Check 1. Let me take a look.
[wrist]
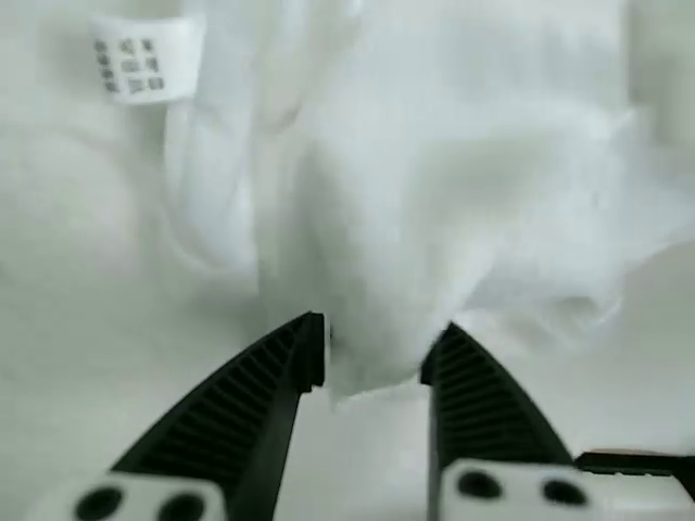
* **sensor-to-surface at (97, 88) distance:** 0.108 m.
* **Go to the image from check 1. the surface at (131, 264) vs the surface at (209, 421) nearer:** The surface at (209, 421).
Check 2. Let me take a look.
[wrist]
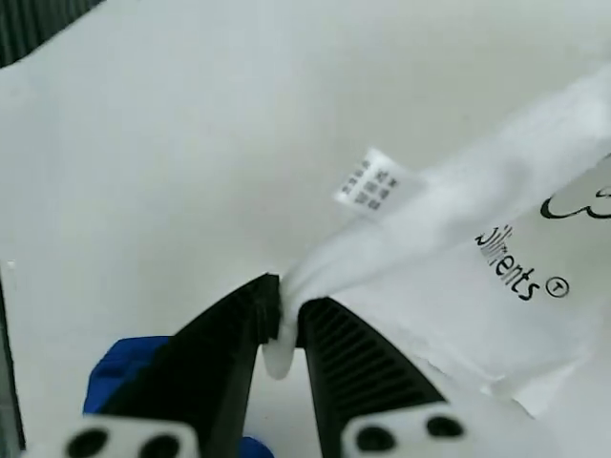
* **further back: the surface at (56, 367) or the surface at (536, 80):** The surface at (56, 367).
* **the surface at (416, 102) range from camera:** 0.312 m.
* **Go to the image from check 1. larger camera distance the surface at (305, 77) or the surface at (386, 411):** The surface at (386, 411).
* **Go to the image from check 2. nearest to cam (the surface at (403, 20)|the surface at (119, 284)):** The surface at (403, 20).
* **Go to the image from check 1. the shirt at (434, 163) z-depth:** 0.130 m.
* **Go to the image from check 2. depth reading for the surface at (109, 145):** 0.423 m.
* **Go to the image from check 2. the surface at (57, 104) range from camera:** 0.454 m.
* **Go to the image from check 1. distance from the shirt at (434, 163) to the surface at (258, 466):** 0.085 m.
